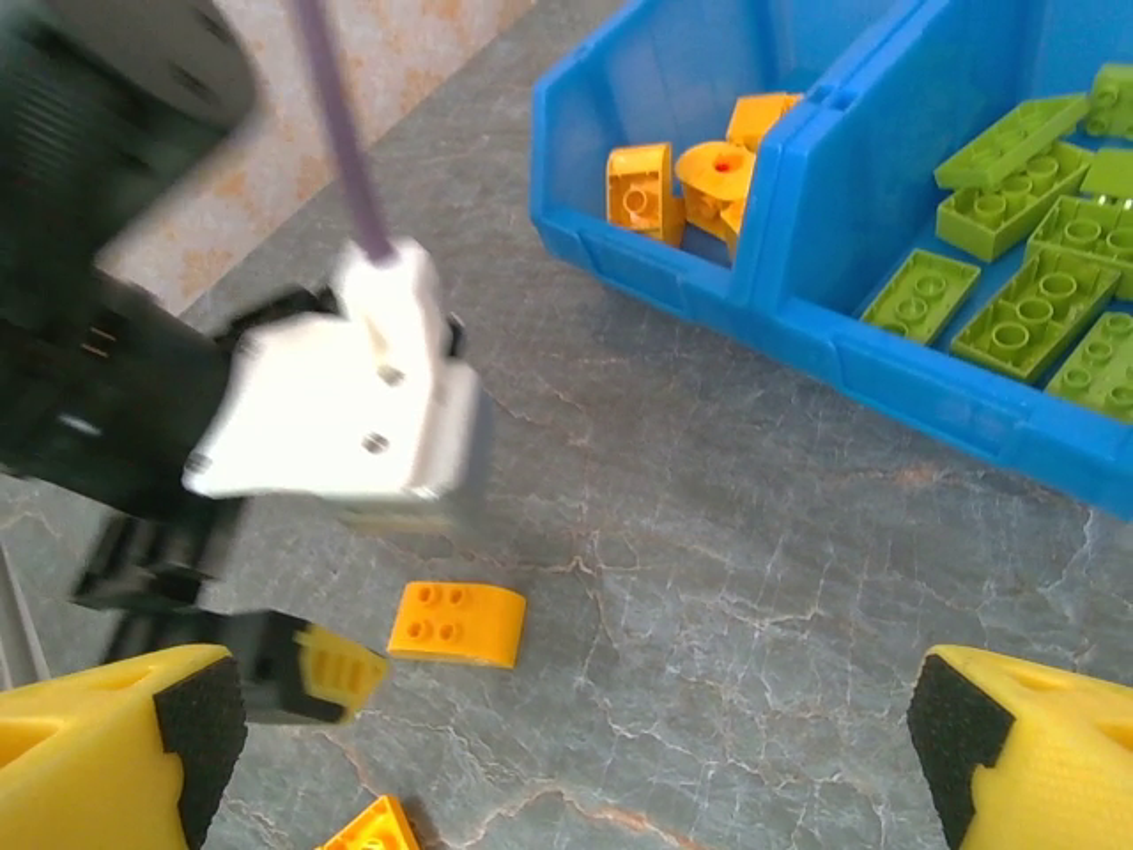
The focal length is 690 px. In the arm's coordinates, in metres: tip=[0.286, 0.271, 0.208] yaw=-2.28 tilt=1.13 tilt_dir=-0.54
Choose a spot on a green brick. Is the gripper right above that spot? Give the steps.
Green brick: at (1032, 124)
Where the gripper would land: (764, 836)
Gap right in the picture ~ 0.178 m
Gap up in the picture ~ 0.279 m
Picture right, in the arm's axes = (cos(yaw), sin(yaw)) = (cos(-2.28), sin(-2.28)) = (-0.651, -0.759)
Picture up, in the arm's axes = (-sin(yaw), cos(yaw)) = (0.759, -0.651)
Move = gap right * picture right + gap up * picture up = 0.178 * (-0.651, -0.759) + 0.279 * (0.759, -0.651) = (0.096, -0.317) m
New position = tip + move = (0.286, 0.271) + (0.096, -0.317) = (0.382, -0.046) m
Length of the move = sqrt(0.096**2 + (-0.317)**2) = 0.331 m
Lined up (within 0.02 m)? 0.331 >= 0.02, so no
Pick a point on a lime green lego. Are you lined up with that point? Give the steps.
Lime green lego: at (1045, 309)
Where the gripper would land: (764, 836)
Gap right in the picture ~ 0.148 m
Gap up in the picture ~ 0.180 m
Picture right, in the arm's axes = (cos(yaw), sin(yaw)) = (cos(-2.28), sin(-2.28)) = (-0.651, -0.759)
Picture up, in the arm's axes = (-sin(yaw), cos(yaw)) = (0.759, -0.651)
Move = gap right * picture right + gap up * picture up = 0.148 * (-0.651, -0.759) + 0.180 * (0.759, -0.651) = (0.040, -0.230) m
New position = tip + move = (0.286, 0.271) + (0.040, -0.230) = (0.326, 0.041) m
Length of the move = sqrt(0.040**2 + (-0.230)**2) = 0.233 m
Lined up (within 0.02 m)? 0.233 >= 0.02, so no
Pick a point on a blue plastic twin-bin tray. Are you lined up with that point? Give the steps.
Blue plastic twin-bin tray: at (903, 80)
Where the gripper would land: (764, 836)
Gap right in the picture ~ 0.109 m
Gap up in the picture ~ 0.244 m
Picture right, in the arm's axes = (cos(yaw), sin(yaw)) = (cos(-2.28), sin(-2.28)) = (-0.651, -0.759)
Picture up, in the arm's axes = (-sin(yaw), cos(yaw)) = (0.759, -0.651)
Move = gap right * picture right + gap up * picture up = 0.109 * (-0.651, -0.759) + 0.244 * (0.759, -0.651) = (0.114, -0.242) m
New position = tip + move = (0.286, 0.271) + (0.114, -0.242) = (0.400, 0.029) m
Length of the move = sqrt(0.114**2 + (-0.242)**2) = 0.268 m
Lined up (within 0.02 m)? 0.268 >= 0.02, so no
